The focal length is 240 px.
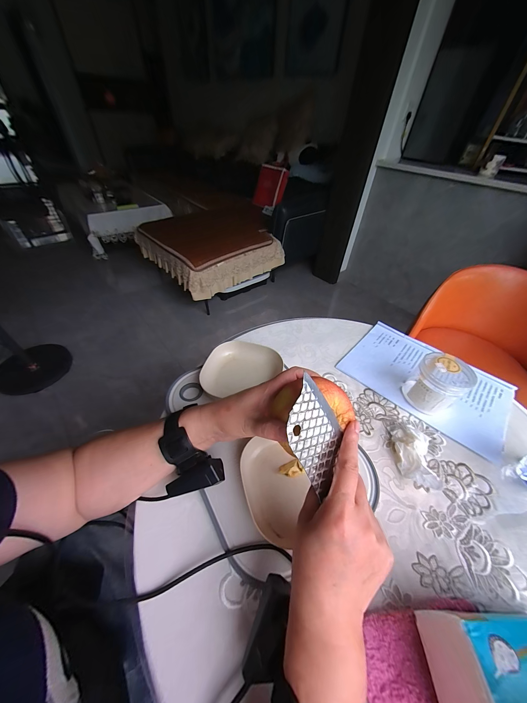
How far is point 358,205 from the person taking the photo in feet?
5.866

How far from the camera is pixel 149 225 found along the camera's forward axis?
1.743m

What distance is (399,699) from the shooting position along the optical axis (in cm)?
21.6

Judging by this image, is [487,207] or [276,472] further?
[487,207]

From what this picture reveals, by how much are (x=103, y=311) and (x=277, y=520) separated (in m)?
1.695

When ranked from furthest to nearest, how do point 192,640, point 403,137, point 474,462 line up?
1. point 403,137
2. point 474,462
3. point 192,640

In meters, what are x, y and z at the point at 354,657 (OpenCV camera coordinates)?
(0.068, 0.226, 0.180)

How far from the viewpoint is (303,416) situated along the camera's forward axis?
218 millimetres

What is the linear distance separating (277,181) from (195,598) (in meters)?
2.641

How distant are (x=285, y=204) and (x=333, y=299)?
0.822 m

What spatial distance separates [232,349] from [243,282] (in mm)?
1417

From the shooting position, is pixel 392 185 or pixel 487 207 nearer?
pixel 487 207

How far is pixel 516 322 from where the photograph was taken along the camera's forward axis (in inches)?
33.18

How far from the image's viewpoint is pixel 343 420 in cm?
25.3

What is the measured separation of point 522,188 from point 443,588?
1.781m

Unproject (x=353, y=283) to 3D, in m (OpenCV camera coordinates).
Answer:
(0.755, -0.571, 2.028)

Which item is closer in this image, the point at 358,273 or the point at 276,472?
the point at 276,472

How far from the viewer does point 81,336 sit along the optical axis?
1432mm

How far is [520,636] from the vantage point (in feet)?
0.653

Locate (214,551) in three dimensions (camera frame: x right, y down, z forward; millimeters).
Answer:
(-58, 239, 289)

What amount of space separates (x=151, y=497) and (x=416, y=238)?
200.8 cm

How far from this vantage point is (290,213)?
164.9 centimetres

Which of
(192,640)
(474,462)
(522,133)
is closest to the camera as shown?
(192,640)
